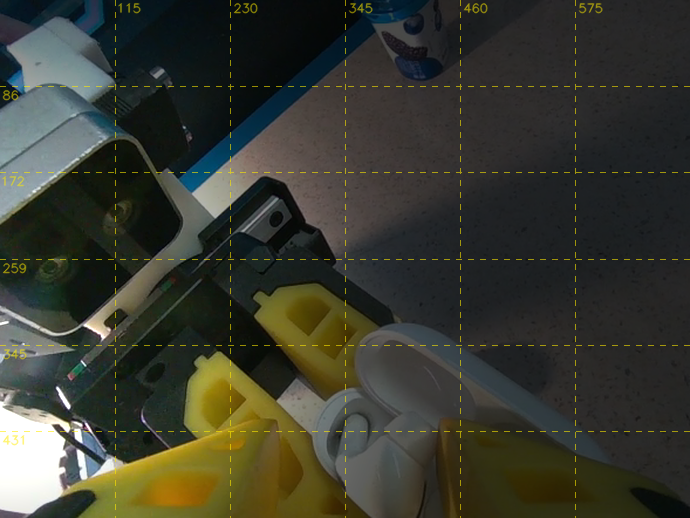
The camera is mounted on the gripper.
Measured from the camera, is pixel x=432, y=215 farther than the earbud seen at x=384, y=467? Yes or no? yes
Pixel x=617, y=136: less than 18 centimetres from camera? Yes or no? no
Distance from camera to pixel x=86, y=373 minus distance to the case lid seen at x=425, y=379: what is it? Estimated 3.1 centimetres.
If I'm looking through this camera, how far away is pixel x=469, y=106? Close to 48.6 centimetres.
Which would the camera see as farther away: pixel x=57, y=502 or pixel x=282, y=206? Pixel x=282, y=206 is more distant.
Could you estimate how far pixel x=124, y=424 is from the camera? Estimated at 13.4 centimetres.
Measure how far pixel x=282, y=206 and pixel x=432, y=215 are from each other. About 28.7 centimetres apart.
